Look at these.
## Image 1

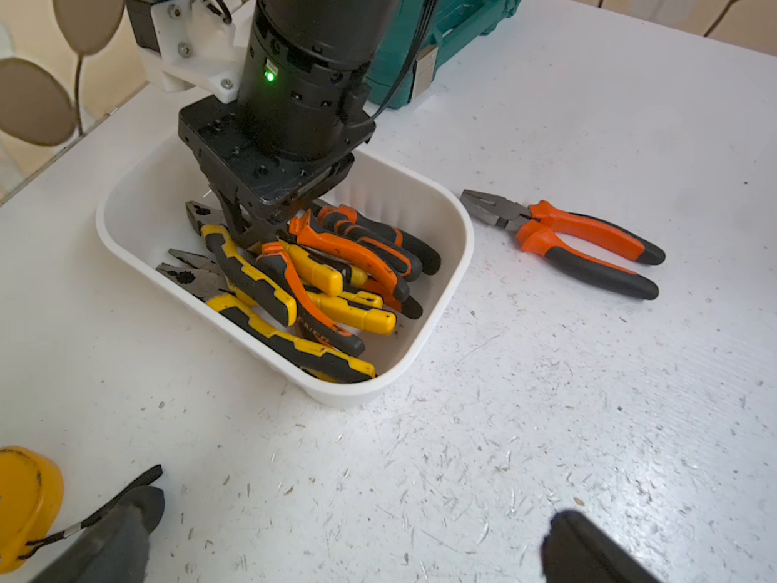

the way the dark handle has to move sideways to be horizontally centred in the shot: left.
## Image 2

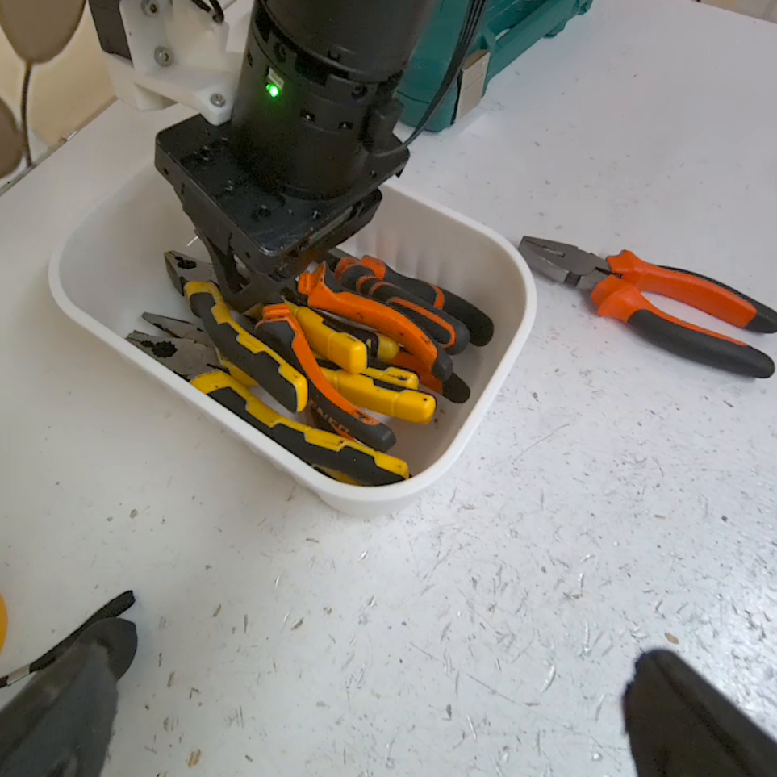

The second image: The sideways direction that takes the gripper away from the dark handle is left.
